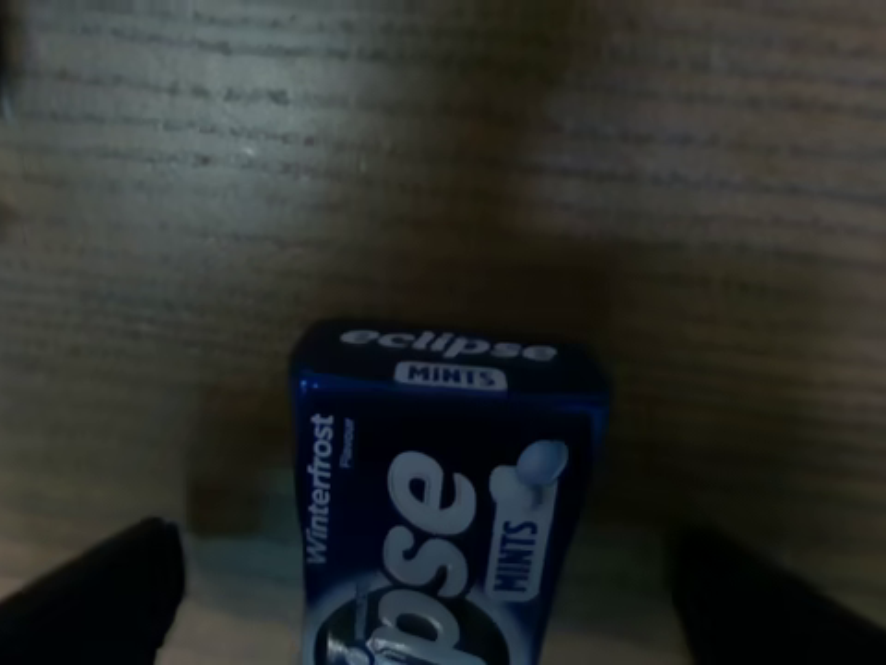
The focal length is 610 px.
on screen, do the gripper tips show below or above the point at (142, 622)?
Above
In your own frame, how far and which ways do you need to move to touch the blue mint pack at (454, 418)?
Right by 3 mm, up by 34 mm, back by 18 mm
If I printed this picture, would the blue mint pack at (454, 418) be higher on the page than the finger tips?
Yes
